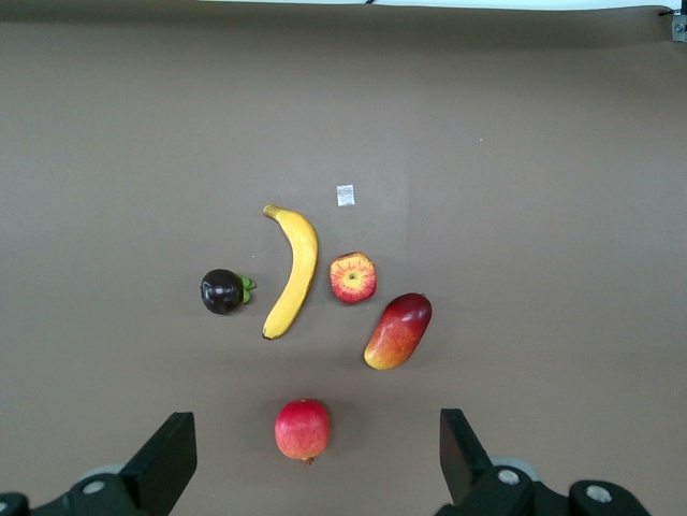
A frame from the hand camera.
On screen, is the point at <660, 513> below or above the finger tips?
below
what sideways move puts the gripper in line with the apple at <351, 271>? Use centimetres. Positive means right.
1.6
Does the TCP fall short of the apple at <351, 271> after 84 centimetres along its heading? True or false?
false
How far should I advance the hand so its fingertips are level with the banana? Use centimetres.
42.7
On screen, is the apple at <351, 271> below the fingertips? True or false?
false
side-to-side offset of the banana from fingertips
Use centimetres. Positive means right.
-6.0
